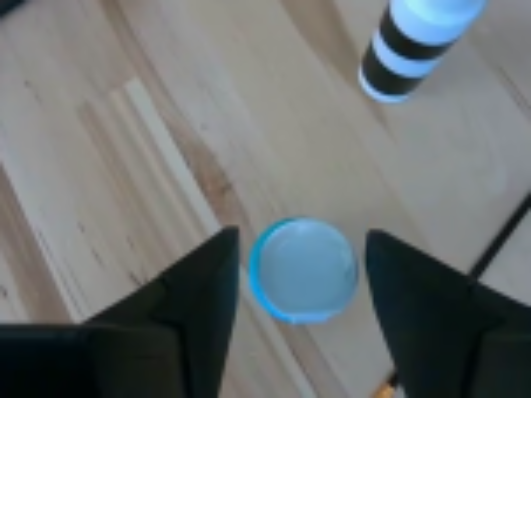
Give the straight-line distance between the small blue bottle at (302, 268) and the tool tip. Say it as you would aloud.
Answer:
Seven millimetres.
